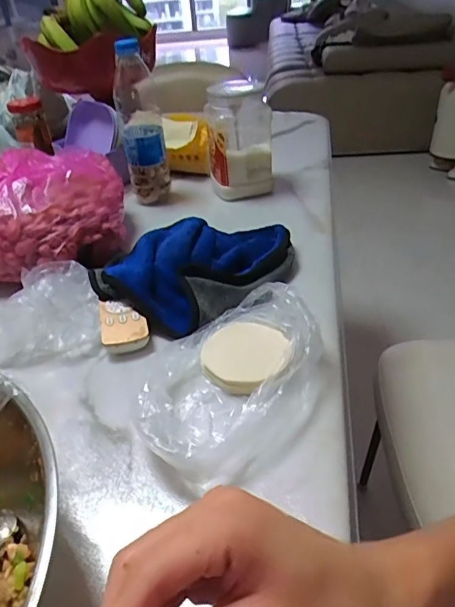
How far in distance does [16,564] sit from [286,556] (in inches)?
6.80

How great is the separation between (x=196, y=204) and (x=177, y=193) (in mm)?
43

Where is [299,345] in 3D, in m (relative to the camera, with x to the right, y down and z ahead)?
(0.063, 0.037, 0.416)

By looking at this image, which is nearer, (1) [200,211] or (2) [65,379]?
(2) [65,379]

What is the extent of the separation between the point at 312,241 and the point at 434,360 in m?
0.434

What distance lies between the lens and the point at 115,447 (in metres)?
0.382

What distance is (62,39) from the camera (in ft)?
2.447

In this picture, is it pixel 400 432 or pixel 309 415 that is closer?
pixel 309 415

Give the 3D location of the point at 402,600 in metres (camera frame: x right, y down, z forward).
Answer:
(0.081, 0.138, 0.221)

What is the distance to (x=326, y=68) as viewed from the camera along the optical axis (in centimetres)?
203.8

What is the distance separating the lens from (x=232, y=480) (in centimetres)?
34.8

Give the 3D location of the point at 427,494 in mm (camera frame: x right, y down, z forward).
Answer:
(291, 277, 690)

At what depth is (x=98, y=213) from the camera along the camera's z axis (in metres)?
0.580

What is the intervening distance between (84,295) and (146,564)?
37.1 centimetres

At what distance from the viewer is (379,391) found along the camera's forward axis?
868 mm

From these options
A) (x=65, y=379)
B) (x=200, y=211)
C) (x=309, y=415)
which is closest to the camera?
(x=309, y=415)

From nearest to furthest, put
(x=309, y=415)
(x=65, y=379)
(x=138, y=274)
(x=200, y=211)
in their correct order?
(x=309, y=415)
(x=65, y=379)
(x=138, y=274)
(x=200, y=211)

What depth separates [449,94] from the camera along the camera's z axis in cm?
211.5

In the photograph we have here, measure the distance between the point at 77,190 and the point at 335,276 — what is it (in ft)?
1.101

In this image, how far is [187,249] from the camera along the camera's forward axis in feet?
1.757

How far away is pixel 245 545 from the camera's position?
7.64 inches

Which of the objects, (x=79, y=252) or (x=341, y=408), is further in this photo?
(x=79, y=252)

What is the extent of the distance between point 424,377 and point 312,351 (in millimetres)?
520
